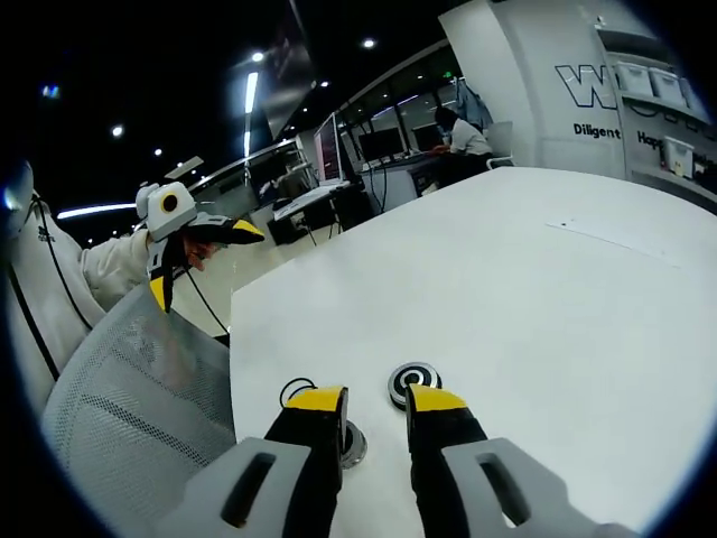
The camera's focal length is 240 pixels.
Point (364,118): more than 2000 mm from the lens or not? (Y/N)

Y

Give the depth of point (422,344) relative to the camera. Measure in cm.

22.9 cm

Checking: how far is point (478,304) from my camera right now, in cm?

25.0 cm

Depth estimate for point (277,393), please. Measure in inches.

8.8 in

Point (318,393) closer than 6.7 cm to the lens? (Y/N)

N

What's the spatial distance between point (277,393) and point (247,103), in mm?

3853 mm

